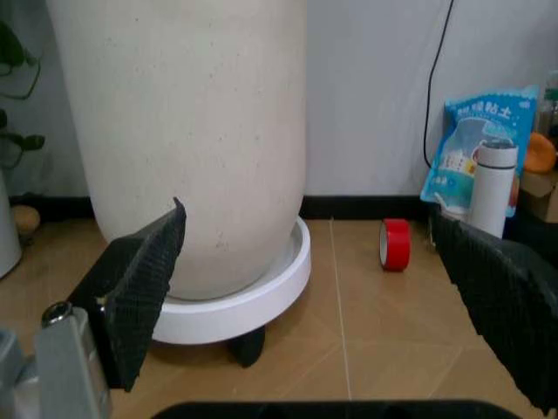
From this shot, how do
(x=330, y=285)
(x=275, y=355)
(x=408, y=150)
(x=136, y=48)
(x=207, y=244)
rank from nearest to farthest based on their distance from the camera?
1. (x=136, y=48)
2. (x=207, y=244)
3. (x=275, y=355)
4. (x=330, y=285)
5. (x=408, y=150)

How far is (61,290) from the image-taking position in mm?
671

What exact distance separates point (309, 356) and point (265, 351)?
7.9 cm

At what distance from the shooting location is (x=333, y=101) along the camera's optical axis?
0.83 meters

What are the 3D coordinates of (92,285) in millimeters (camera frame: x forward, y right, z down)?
(81, -54, 16)

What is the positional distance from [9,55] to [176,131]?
46.3cm

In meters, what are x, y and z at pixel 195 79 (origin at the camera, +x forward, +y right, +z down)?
(0.335, -0.098, -0.119)

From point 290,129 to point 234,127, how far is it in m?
0.10

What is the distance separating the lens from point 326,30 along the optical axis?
0.78 meters

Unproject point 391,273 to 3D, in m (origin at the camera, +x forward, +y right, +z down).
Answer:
(0.663, 0.270, 0.108)

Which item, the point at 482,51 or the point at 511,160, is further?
the point at 482,51

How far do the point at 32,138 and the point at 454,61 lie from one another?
126.9 cm

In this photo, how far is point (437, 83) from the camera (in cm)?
78.3

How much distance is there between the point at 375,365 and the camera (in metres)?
0.47

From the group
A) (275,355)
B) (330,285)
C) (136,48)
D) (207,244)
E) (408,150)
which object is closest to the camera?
(136,48)

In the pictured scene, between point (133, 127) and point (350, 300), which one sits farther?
point (350, 300)

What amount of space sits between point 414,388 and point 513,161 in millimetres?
398

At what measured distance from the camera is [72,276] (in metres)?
0.72

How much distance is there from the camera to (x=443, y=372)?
1.468ft

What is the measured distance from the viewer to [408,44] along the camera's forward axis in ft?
2.51

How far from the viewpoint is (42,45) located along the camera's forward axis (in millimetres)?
897

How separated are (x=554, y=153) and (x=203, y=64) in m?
0.77

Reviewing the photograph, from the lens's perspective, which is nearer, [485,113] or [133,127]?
[133,127]
